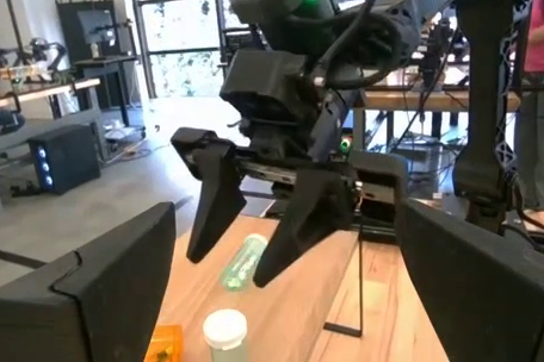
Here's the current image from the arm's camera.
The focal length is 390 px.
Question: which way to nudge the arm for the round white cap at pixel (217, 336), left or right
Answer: left

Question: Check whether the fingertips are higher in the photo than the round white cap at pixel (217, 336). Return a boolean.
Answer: true

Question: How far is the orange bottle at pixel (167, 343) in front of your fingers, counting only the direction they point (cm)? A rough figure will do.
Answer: 13 cm

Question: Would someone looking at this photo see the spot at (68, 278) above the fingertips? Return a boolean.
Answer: false

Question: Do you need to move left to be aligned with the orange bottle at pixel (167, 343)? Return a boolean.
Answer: true

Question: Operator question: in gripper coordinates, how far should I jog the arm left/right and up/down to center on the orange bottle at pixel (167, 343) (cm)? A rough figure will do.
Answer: left 7 cm; down 19 cm

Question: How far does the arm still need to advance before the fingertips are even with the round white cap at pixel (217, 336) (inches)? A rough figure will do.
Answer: 5 in

